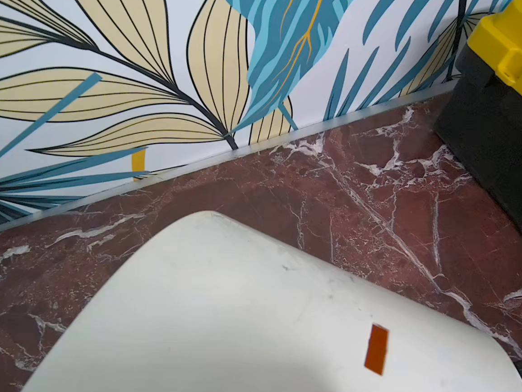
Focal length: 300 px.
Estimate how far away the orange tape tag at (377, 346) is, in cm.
11.7
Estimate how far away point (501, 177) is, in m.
0.416
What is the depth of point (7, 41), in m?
0.287
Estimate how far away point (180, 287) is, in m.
0.125
